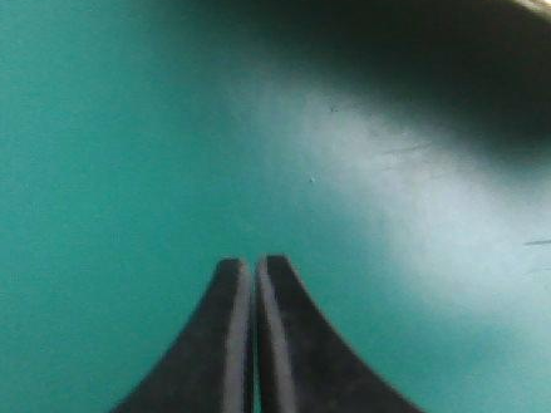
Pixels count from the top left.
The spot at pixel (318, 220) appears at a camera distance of 0.18 m.
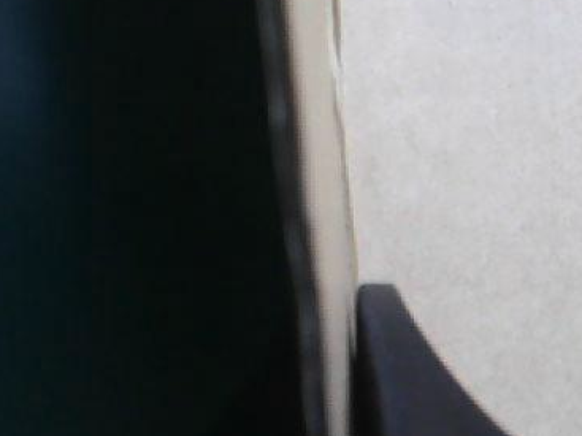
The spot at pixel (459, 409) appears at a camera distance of 0.08 m.
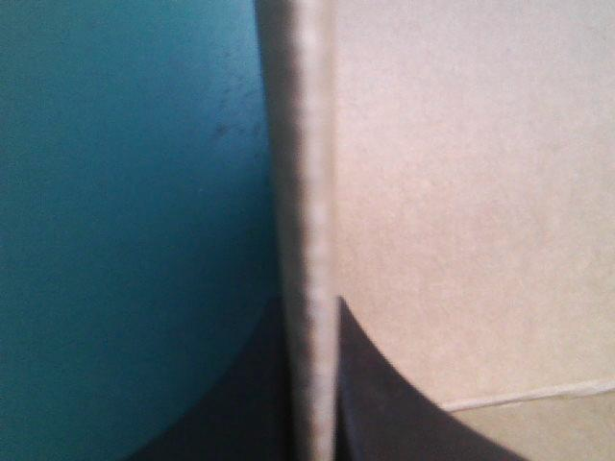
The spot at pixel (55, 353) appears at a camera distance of 0.23 m.
